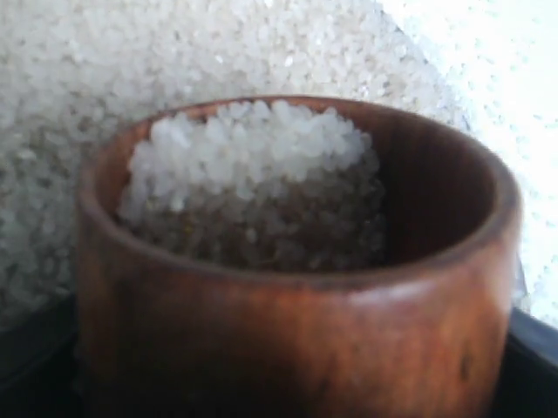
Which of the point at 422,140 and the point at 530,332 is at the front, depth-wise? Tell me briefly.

The point at 530,332 is nearer the lens.

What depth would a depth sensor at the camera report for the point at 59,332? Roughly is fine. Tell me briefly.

8 cm from the camera.

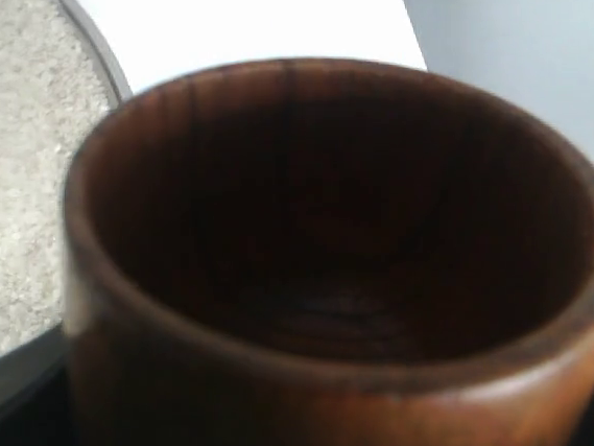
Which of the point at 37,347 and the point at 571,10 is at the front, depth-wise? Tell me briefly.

The point at 37,347 is nearer the lens.

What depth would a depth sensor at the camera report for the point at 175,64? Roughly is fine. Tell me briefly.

31 cm from the camera.

